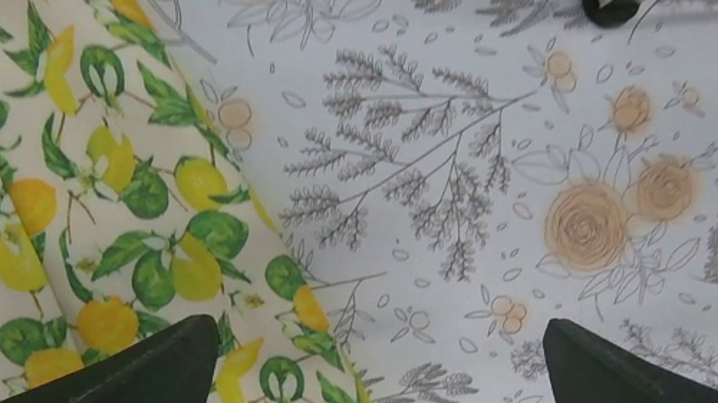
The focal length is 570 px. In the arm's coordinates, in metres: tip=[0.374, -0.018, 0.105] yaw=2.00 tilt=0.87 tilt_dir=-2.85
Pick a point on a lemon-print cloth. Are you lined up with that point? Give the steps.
Lemon-print cloth: at (96, 201)
Going straight down, the gripper lands at: (349, 301)
Gap right in the image: about -0.098 m
Gap up in the image: about 0.039 m
Image right, in the arm's axes = (cos(yaw), sin(yaw)) = (cos(2.00), sin(2.00)) = (-0.416, 0.909)
Image up, in the arm's axes = (-sin(yaw), cos(yaw)) = (-0.909, -0.416)
Move = gap right * image right + gap up * image up = -0.098 * (-0.416, 0.909) + 0.039 * (-0.909, -0.416) = (0.005, -0.105) m
New position = tip + move = (0.374, -0.018) + (0.005, -0.105) = (0.379, -0.123) m
Distance to move = sqrt(0.005^2 + (-0.105)^2) = 0.105 m
Lined up (within 0.02 m)? 0.105 >= 0.02, so no
